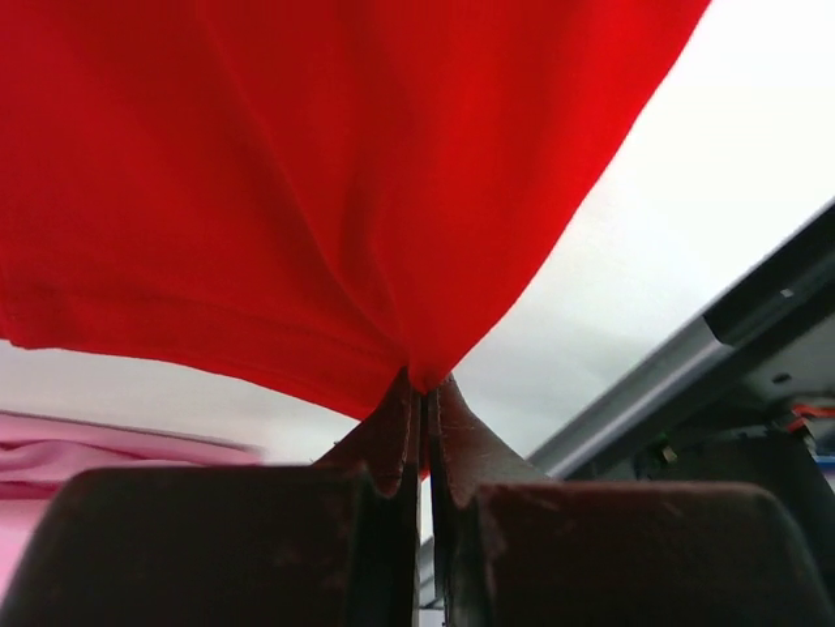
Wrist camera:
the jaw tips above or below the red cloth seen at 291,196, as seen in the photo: below
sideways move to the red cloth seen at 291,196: 3 centimetres left
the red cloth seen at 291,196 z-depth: 13 centimetres
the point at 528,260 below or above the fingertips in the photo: above
